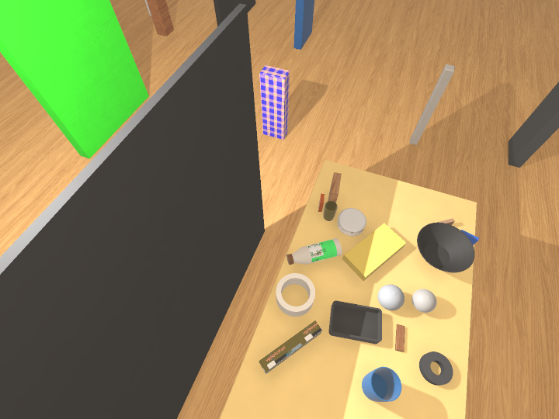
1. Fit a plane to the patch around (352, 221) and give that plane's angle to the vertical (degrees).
90
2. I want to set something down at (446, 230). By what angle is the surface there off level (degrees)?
57
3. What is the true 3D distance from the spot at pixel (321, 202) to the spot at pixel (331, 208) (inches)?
1.7
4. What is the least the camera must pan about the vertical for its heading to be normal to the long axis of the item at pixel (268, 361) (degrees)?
34
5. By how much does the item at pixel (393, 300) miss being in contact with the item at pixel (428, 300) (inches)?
1.0
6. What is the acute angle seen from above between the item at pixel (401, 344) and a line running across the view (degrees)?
75
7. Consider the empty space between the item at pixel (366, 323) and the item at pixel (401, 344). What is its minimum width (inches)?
1.6
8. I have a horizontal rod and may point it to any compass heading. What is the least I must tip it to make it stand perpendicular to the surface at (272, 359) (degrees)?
89
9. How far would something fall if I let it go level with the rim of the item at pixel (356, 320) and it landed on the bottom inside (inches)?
1.0
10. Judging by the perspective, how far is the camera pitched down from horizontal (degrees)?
57
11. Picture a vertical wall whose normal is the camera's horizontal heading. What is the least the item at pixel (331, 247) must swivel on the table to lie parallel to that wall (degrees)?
16
